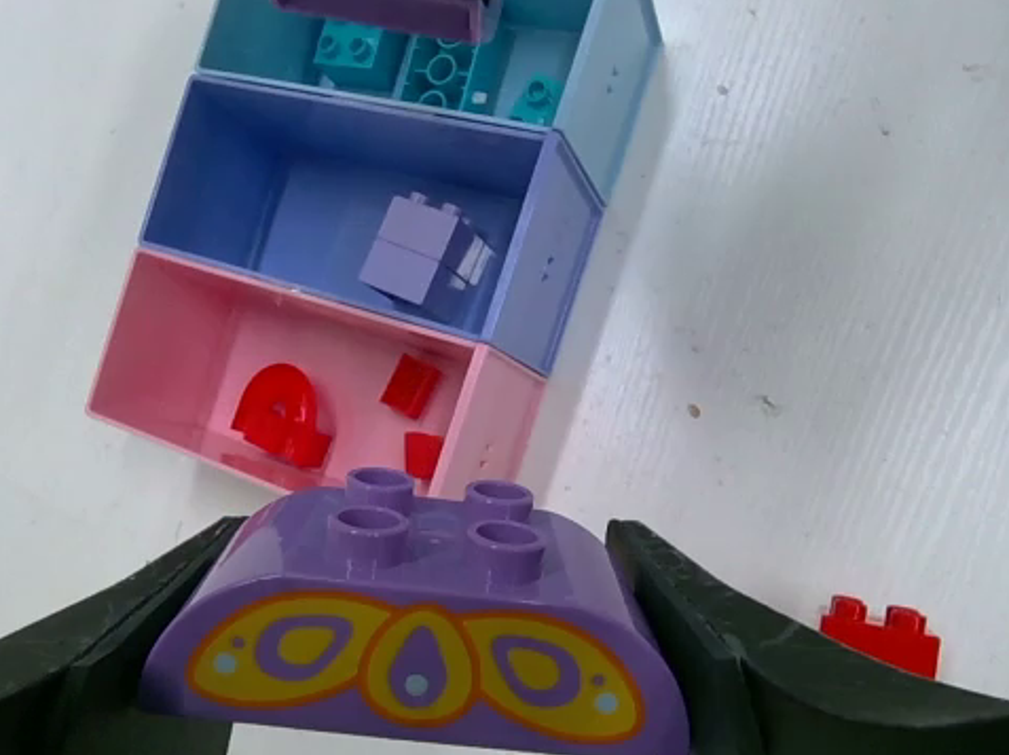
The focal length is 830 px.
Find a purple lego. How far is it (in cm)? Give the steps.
Pixel: (367, 610)
Edges: (202, 584), (648, 631)
Span in pixels = sqrt((648 - 202)^2 + (631 - 584)^2) = 448 px
True span ≈ 4.9 cm
Distance from the camera = focal length * true span / span in pixels = 830 * 4.9 / 448 = 9.1 cm
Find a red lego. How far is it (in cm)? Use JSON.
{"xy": [900, 641], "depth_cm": 23.5}
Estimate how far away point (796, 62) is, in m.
0.319
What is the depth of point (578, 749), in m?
0.089
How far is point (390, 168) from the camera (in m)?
0.372
